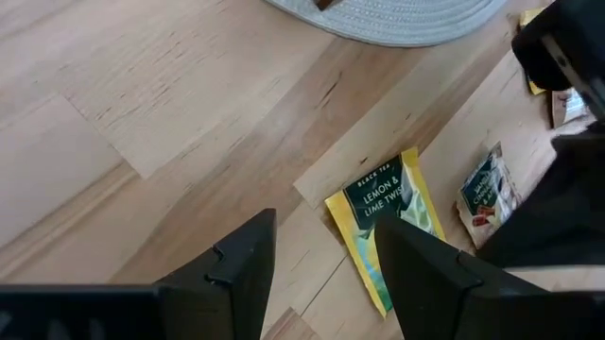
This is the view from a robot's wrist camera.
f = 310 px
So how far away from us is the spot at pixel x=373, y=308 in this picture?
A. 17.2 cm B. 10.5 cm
A
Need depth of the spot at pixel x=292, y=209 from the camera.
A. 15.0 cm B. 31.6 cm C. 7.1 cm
A
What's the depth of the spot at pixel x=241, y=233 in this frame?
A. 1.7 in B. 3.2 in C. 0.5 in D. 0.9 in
B
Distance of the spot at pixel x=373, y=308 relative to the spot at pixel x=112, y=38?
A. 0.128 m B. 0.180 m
B
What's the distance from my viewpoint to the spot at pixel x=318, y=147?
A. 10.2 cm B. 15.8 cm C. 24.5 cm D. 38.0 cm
B
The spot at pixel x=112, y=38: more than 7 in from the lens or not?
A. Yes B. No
B
